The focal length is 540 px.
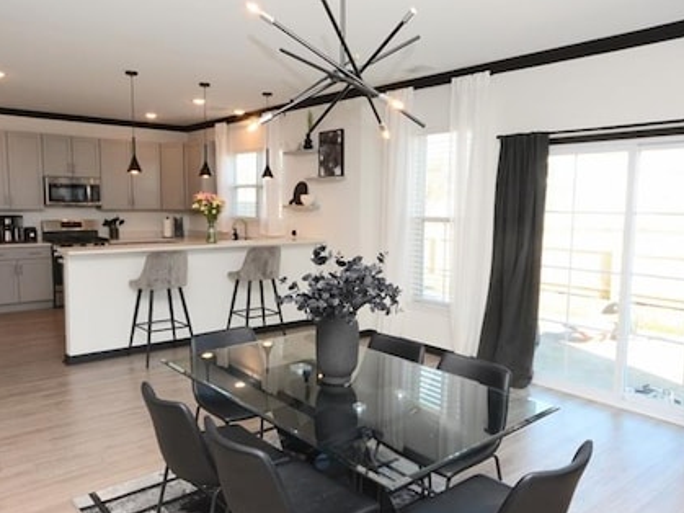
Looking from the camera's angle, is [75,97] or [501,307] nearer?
[501,307]

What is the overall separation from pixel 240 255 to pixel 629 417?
417 centimetres

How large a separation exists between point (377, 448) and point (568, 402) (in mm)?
2808

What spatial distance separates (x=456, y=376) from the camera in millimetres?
2770

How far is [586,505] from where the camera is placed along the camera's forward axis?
2774 mm

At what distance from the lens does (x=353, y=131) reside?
5.99m

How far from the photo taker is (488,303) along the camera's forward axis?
4.70 m

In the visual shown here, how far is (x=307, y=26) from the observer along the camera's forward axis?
382 centimetres

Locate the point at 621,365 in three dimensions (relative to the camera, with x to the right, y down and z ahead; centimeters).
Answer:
(217, 84, 406)

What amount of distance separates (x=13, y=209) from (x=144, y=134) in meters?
2.26

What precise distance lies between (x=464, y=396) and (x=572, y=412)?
6.41 feet

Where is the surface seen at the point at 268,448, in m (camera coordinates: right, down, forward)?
(-0.34, 0.90, 2.55)

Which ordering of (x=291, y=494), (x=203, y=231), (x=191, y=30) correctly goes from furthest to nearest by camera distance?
1. (x=203, y=231)
2. (x=191, y=30)
3. (x=291, y=494)

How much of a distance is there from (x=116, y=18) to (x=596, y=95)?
3.51 metres

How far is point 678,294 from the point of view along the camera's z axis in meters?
3.72

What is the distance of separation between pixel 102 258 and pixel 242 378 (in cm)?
307

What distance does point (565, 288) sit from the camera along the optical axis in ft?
14.4

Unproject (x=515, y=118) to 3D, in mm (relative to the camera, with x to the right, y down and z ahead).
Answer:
(1488, -1180, 4535)

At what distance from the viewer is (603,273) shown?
163 inches

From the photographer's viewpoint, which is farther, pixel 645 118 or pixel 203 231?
pixel 203 231

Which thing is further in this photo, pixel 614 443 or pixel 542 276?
pixel 542 276

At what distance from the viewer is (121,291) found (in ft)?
17.6

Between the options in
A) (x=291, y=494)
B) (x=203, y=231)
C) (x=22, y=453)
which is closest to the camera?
(x=291, y=494)
